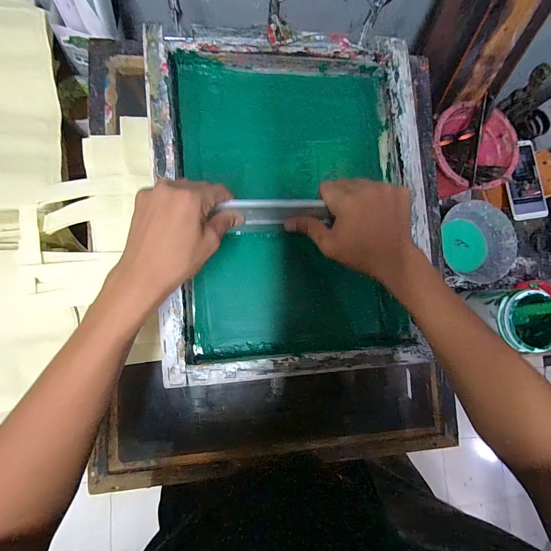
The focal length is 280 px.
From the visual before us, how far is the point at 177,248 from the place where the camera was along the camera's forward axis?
0.236 metres

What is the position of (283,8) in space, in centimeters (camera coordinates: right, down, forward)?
(1.3, -46.7, 48.5)

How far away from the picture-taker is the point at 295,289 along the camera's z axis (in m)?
0.380

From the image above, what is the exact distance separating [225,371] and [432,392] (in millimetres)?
306

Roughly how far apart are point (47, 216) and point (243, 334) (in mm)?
310

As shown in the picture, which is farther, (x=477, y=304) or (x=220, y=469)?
(x=477, y=304)

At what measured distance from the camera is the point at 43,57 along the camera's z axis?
1.364 ft

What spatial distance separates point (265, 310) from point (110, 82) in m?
0.377

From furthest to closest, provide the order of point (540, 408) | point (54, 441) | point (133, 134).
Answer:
point (133, 134), point (540, 408), point (54, 441)

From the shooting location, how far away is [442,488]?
1.316 m

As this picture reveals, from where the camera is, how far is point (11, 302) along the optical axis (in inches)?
17.74

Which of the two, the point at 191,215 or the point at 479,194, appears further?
the point at 479,194

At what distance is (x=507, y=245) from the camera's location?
21.05 inches

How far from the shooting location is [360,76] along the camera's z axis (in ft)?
1.362

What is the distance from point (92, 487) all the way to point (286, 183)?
1.530 ft

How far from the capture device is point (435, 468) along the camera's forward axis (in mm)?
1345

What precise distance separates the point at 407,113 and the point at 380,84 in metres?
0.074

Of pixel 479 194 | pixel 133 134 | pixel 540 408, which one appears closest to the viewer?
pixel 540 408

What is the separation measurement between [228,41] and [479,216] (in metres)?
0.536

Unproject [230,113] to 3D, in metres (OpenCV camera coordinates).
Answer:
(-0.064, -0.229, 0.394)

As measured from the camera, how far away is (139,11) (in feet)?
1.471

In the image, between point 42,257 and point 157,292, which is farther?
point 42,257

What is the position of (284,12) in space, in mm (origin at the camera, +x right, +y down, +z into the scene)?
(16, -461, 487)
